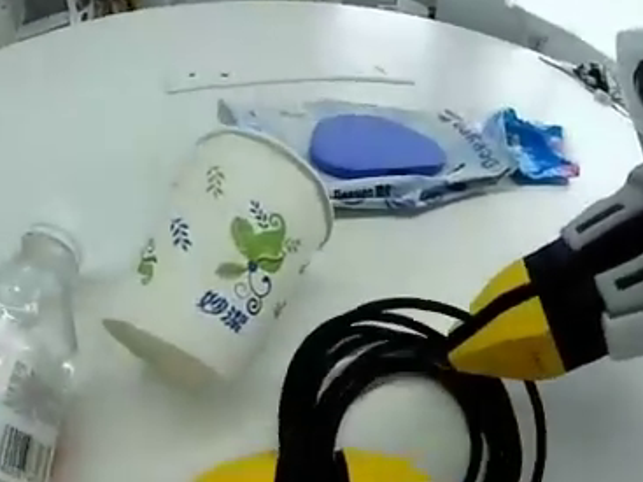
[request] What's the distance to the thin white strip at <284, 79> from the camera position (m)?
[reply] About 0.363 m from the camera.
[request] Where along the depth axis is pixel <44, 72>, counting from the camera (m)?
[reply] Close to 0.369 m.
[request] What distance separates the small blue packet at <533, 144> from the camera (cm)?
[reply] Close to 33.8 cm.
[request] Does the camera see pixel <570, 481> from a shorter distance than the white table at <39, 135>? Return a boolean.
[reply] true
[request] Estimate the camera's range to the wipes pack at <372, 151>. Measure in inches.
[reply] Estimated at 9.9 in.
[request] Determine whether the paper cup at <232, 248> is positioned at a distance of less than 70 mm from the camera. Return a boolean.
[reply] false
